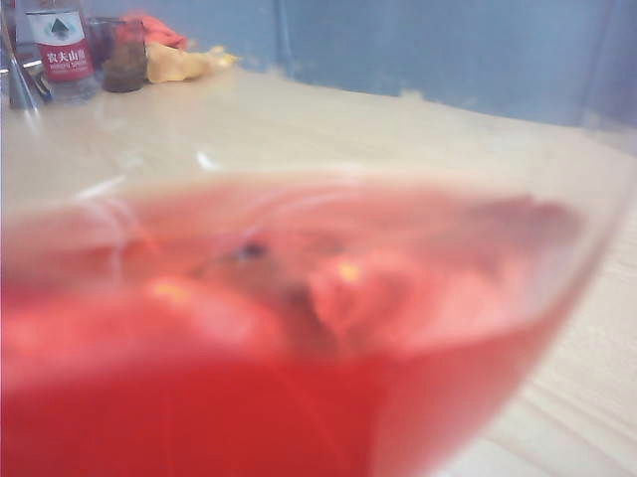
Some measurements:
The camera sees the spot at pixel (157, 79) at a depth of 81.6 centimetres.
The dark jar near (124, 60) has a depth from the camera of 76.3 centimetres.
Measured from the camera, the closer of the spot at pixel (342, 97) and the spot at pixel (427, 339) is the spot at pixel (427, 339).
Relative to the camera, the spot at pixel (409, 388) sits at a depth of 19.5 centimetres.
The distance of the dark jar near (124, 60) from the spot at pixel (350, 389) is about 75.6 centimetres.
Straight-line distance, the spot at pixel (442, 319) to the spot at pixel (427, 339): 1.8 centimetres.
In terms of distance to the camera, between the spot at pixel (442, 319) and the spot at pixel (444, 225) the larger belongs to the spot at pixel (444, 225).
